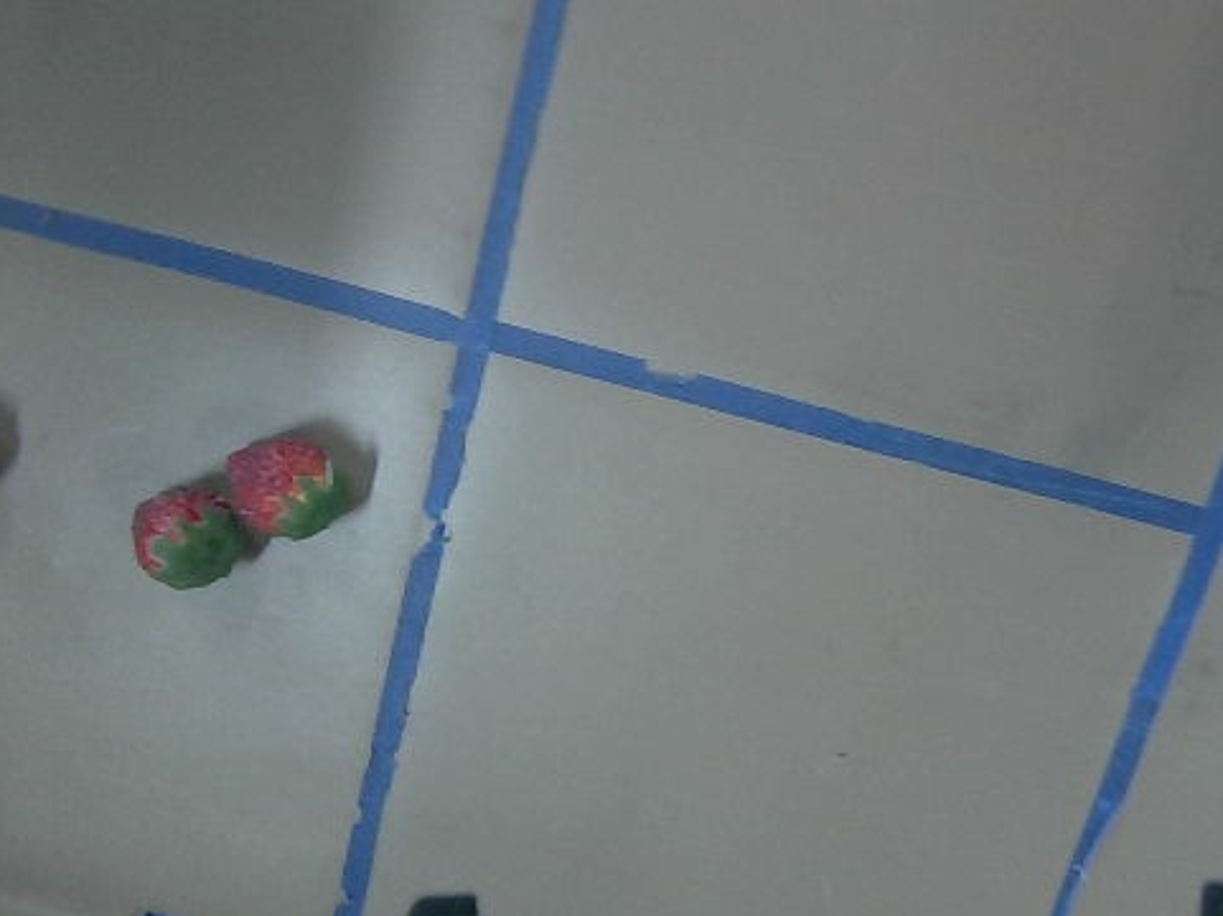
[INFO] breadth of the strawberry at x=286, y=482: 3.0cm.
